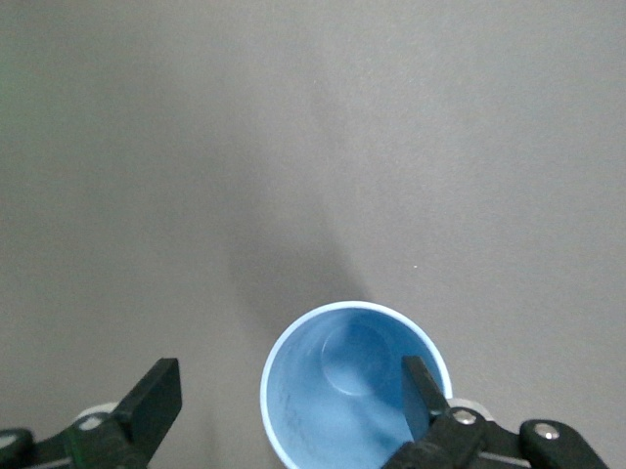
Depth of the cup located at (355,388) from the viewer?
around 24.8 centimeters
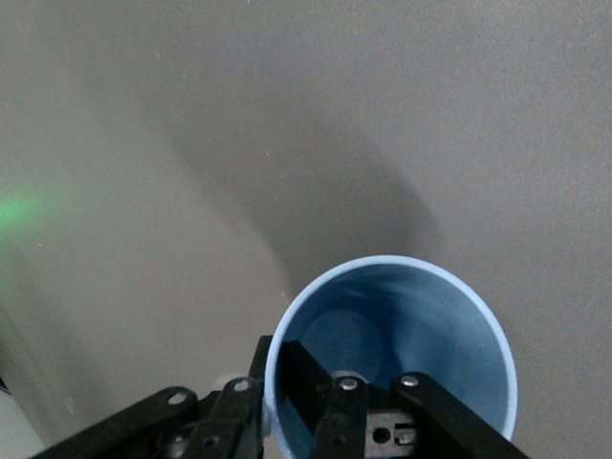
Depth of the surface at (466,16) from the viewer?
around 15.3 centimeters
